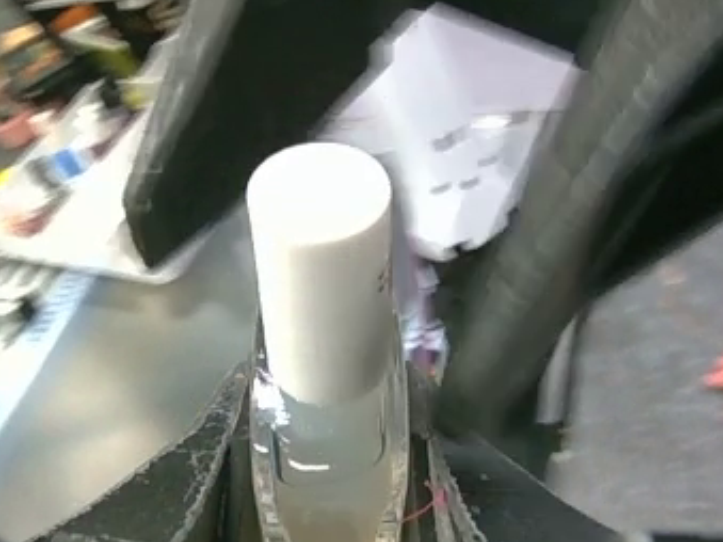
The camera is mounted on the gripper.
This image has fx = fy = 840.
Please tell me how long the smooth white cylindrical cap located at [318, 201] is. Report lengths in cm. 3.1 centimetres
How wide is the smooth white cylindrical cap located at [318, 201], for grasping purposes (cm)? 1.4 centimetres
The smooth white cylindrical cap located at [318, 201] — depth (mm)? 84 millimetres
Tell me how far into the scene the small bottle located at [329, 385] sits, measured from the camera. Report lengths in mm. 97 millimetres
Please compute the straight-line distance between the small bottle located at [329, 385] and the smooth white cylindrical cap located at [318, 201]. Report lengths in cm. 2.4 centimetres
